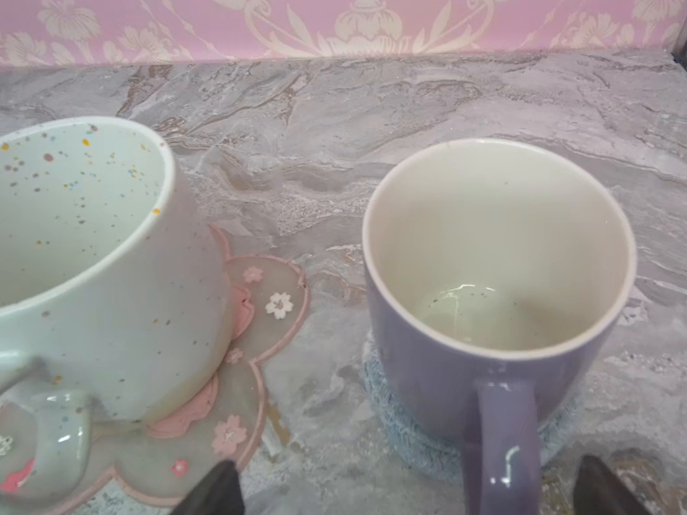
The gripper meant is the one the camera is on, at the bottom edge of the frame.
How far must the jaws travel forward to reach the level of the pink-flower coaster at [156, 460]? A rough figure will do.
About 6 cm

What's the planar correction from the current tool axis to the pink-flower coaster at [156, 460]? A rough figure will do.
Left 10 cm, then down 8 cm

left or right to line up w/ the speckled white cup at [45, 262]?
Left

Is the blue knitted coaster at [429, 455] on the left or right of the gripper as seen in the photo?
Right

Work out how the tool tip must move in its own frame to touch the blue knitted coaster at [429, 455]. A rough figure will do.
Right 1 cm, then down 7 cm, then forward 6 cm

